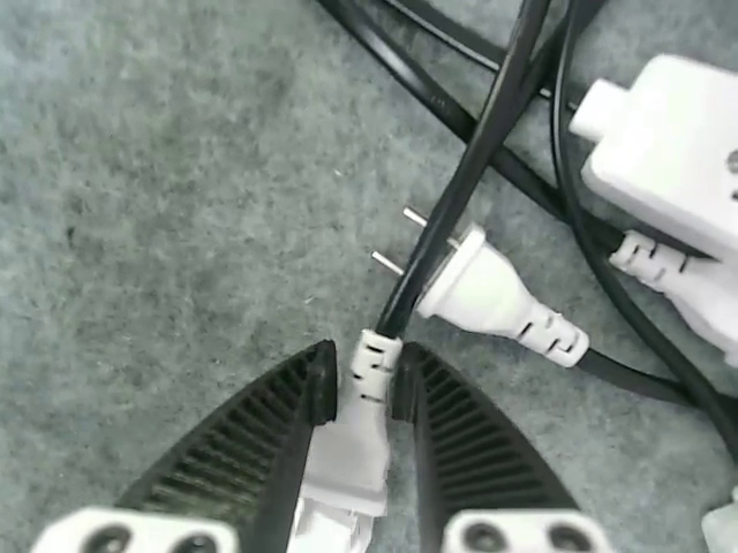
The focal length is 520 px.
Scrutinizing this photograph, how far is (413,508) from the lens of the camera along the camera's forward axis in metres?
0.142

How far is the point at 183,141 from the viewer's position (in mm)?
130

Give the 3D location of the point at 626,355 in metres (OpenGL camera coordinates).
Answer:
(0.062, -0.020, -0.132)

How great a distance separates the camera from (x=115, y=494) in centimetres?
14.6

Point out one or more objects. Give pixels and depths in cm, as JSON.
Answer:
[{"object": "white plug", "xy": [346, 455], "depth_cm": 12.2}, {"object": "white socket block", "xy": [675, 144], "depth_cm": 10.5}]

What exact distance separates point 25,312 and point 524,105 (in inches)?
5.41

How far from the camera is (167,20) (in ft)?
0.413

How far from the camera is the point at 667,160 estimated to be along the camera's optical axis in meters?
0.106

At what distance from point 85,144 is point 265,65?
5.0cm

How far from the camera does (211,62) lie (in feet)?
0.416

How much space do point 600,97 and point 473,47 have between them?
3.1 cm

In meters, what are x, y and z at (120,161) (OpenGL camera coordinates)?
(-0.066, 0.029, -0.132)

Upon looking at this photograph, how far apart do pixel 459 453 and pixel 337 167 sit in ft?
0.241

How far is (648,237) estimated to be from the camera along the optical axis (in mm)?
124

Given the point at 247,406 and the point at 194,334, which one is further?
the point at 194,334

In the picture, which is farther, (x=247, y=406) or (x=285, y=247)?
(x=285, y=247)

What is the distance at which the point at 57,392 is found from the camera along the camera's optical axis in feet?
0.467
